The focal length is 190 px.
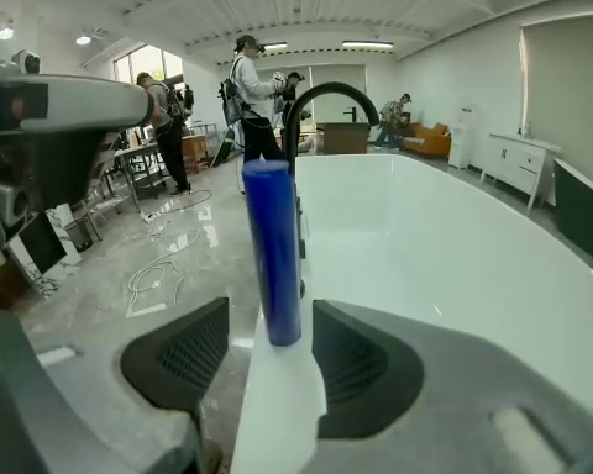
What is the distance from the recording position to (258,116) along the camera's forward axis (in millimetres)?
1410

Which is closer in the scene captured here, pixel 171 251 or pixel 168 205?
pixel 171 251

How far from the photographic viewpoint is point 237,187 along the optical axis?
2399 millimetres

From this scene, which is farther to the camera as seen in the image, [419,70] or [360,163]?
[419,70]

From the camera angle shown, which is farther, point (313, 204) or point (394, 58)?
point (394, 58)

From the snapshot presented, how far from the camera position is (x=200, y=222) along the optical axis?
62.94 inches

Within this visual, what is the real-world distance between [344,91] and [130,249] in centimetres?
179.2

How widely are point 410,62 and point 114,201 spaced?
6.750m

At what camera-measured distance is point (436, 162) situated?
3.212 m

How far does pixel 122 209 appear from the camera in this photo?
1885 millimetres

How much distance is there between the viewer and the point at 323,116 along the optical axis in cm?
468.1

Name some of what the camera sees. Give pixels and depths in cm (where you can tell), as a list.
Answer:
- black curved faucet (293, 132): 38.9 cm
- bottle (272, 251)

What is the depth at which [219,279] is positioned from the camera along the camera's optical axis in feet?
3.437

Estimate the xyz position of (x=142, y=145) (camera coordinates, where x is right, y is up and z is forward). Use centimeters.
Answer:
(-217.3, 126.9, 190.8)

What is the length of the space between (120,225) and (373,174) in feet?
8.153

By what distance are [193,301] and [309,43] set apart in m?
5.610

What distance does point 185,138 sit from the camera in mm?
2924

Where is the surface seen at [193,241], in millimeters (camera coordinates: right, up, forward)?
(-818, -51, 1354)
